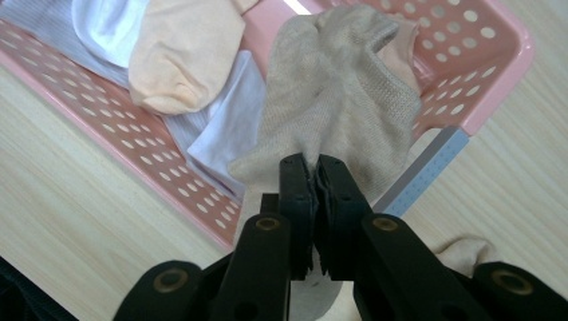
Prompt: Tell me the distance between the camera and pixel (438, 159).
Options: 426 mm | 106 mm | 169 mm | 268 mm
Response: 169 mm

Prompt: What depth would a depth sensor at the camera report for pixel (505, 146)?
Options: 253 mm | 476 mm
Response: 253 mm

Prompt: pixel (354, 48) further from lens than pixel (40, 278)
Options: Yes | No
Response: No

Prompt: Which one is closer up, pixel (51, 242) or pixel (442, 44)?
Options: pixel (51, 242) | pixel (442, 44)
Response: pixel (442, 44)

Prompt: Let me check the distance from pixel (354, 48) to pixel (505, 146).
Options: 460 mm | 217 mm
Response: 217 mm

